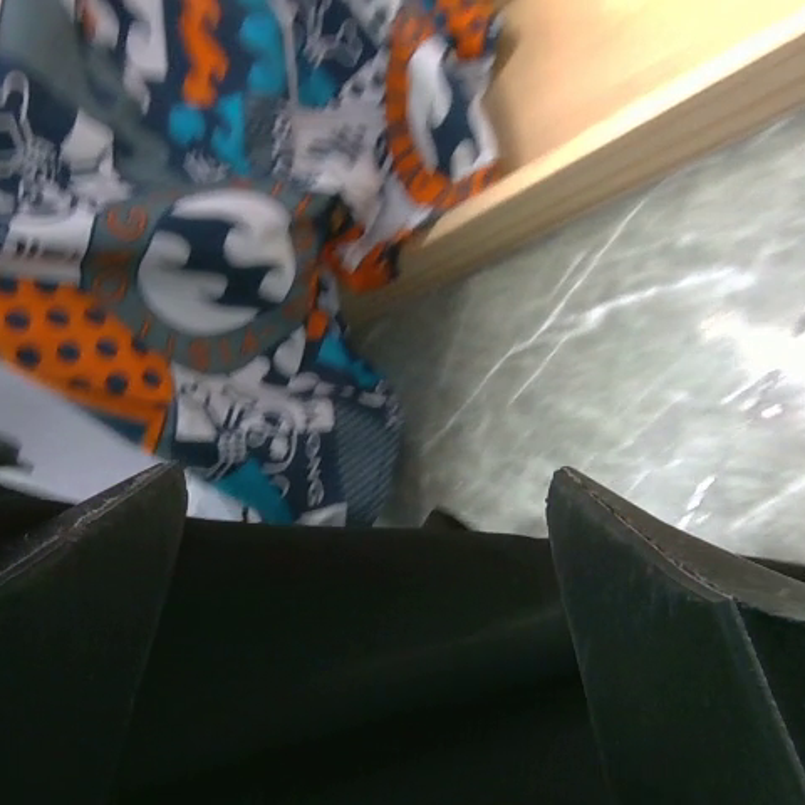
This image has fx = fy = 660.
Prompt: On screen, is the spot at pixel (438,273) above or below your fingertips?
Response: The spot at pixel (438,273) appears above the fingertips in the picture.

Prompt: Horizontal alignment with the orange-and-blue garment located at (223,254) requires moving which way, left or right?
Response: Hmm, left.

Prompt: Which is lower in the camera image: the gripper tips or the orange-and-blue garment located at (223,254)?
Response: The gripper tips are lower in the camera image.

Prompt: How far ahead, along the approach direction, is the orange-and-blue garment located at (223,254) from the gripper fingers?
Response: It's 23.8 centimetres.

